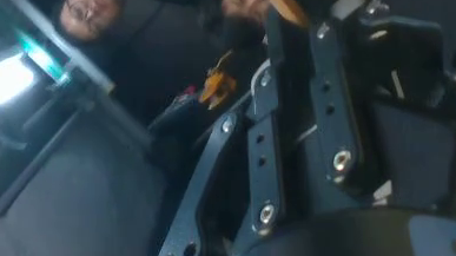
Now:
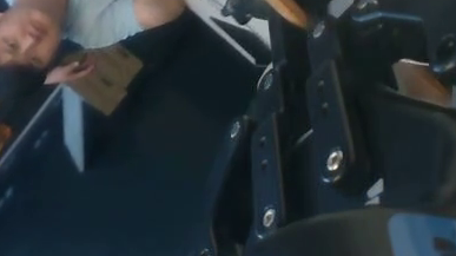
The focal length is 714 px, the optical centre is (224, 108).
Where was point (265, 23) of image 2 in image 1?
out of view
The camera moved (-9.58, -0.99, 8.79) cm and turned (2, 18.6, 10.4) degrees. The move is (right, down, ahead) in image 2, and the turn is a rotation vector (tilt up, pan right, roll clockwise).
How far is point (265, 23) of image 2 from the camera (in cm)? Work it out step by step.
In image 1: out of view, so can't triangulate
Depth by eye ≈ 139.0 cm
